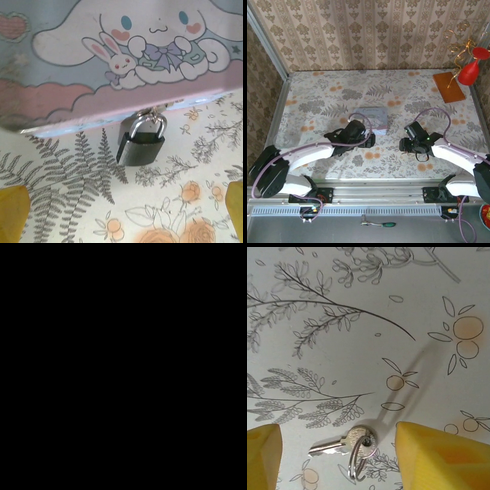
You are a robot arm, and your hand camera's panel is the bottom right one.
Q: sideways and vertical correction to aim the gripper at the key near (343, 441)? Roughly is fine.
A: Pointing the fingers straight at the key near (343, 441) calls for a shift of 0cm to the right and 3cm down.
Q: Ignoring left-right and up-down, how far ahead of the fingers along the tool axis is the key near (343, 441)? Roughly is fine.
A: The along-axis distance from the fingertips to the key near (343, 441) works out to 2cm.
